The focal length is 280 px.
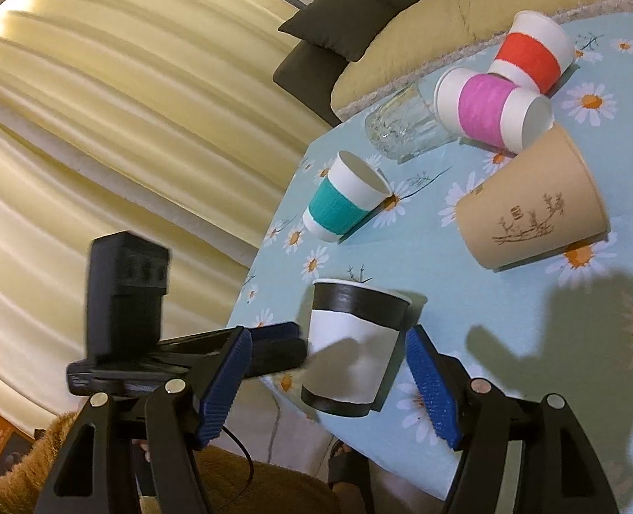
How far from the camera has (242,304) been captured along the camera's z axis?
526 millimetres

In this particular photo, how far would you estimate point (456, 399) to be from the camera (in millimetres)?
67

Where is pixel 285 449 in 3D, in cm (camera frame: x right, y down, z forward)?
(-11.9, 69.1, 83.7)

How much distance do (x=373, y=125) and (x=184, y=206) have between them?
789 mm

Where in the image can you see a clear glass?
(403, 124)

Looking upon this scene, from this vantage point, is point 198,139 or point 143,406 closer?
point 143,406

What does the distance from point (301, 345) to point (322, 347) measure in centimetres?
3.9

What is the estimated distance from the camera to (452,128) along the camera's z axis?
0.214 meters

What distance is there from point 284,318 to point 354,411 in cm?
21.3

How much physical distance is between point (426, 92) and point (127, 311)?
13.11 inches

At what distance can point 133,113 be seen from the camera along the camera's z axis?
763mm

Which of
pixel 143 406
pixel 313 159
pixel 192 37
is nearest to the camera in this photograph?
pixel 143 406

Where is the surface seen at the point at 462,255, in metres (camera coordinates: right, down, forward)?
(0.113, -0.001, 0.197)

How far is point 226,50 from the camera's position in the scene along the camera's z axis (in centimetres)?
95.7

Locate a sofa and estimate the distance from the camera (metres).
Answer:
(420, 34), 0.562 metres

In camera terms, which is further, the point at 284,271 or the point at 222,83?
the point at 222,83

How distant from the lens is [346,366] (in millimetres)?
176

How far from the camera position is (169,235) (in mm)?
850

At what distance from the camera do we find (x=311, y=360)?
0.189 m
